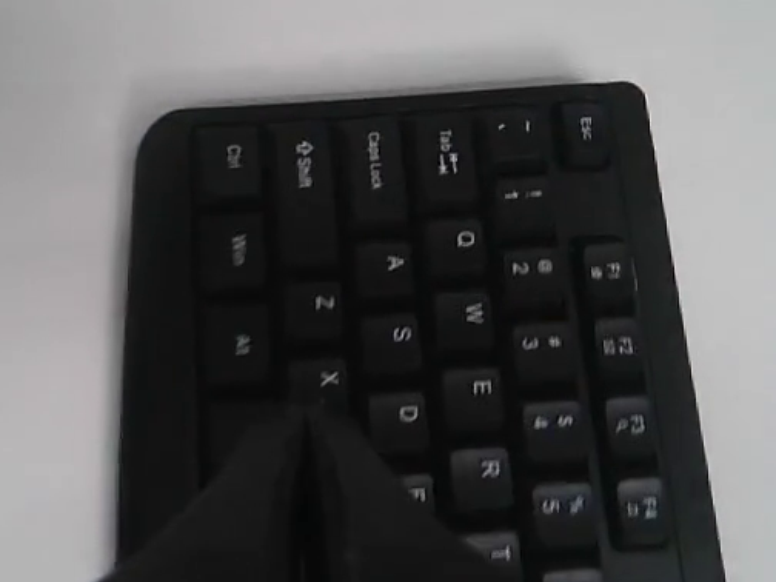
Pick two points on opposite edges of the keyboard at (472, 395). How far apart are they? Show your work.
Physical span ~ 14.3 cm
Opposite edges: (123, 416), (690, 382)
Span in the image = sqrt((690 - 123)**2 + (416 - 382)**2) = 568 px
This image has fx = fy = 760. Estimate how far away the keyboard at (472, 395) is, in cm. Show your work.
Distance = focal length * physical span / span in the image = 760 * 14.3 / 568 = 19.1 cm
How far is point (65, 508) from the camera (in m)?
0.20
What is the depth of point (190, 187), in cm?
20.0
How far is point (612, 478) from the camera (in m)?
0.19
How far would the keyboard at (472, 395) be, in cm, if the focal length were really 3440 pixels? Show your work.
Distance = focal length * physical span / span in the image = 3440 * 14.3 / 568 = 86.6 cm
